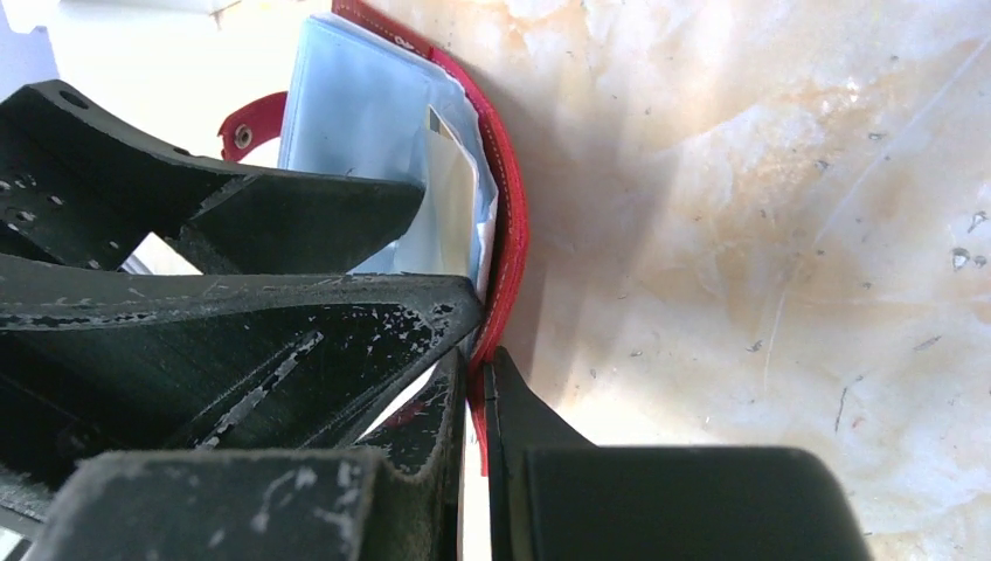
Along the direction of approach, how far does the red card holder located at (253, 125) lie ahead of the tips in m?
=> around 0.103 meters
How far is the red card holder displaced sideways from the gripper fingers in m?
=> left: 0.096 meters
